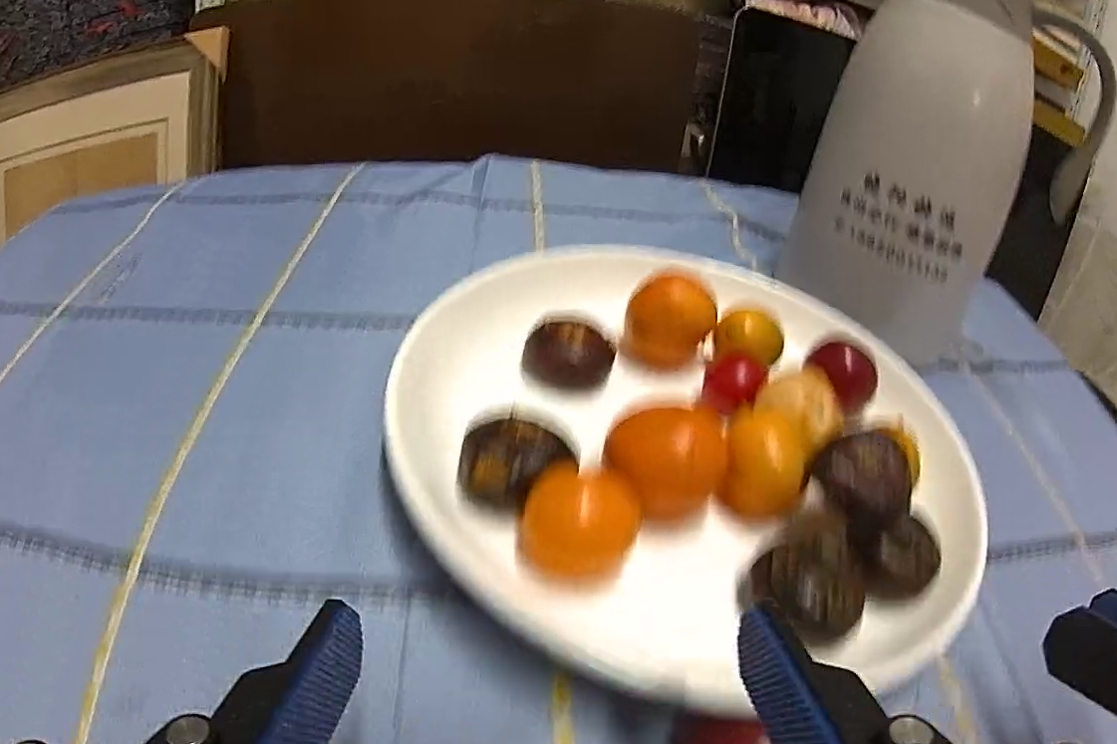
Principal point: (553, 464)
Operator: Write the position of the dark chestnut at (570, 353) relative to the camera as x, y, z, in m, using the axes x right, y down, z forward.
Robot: 0.010, -0.044, 0.266
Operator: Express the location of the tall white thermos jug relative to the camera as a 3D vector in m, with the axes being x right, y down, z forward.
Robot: 0.207, -0.156, 0.276
